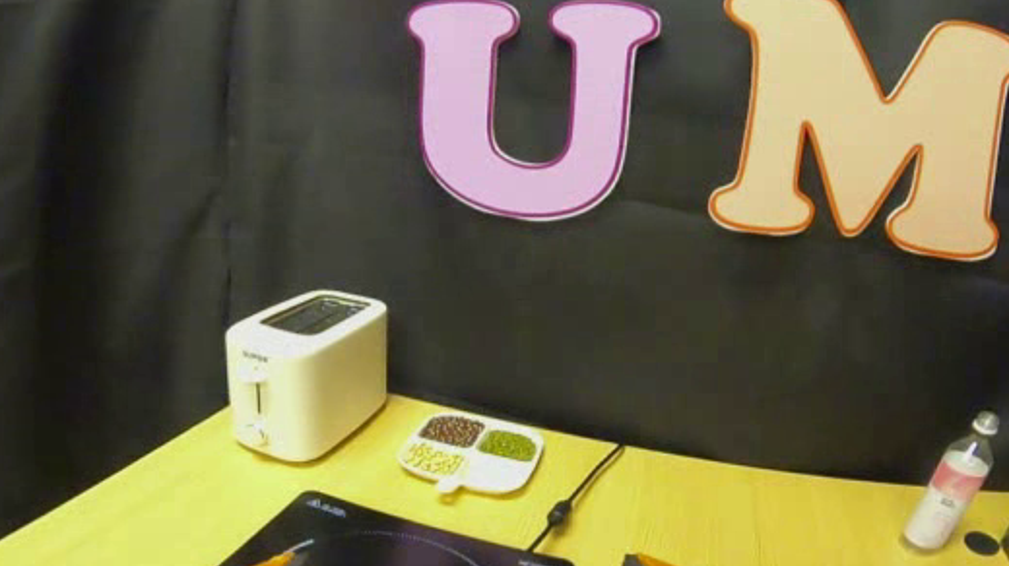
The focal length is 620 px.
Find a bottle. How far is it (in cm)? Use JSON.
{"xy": [965, 462], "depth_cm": 45.5}
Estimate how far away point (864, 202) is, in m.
0.56
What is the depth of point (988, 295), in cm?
54.0
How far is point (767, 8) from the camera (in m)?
0.53
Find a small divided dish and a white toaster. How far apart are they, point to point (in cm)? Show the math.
Small divided dish: at (464, 452), depth ≈ 68.5 cm
White toaster: at (301, 345), depth ≈ 62.7 cm
Offset across the image ≈ 22.1 cm
Depth offset = 68.5 - 62.7 = 5.8 cm
Straight-line distance = sqrt(offset across the image^2 + depth offset^2) = sqrt(22.1^2 + 5.8^2) = 22.8 cm
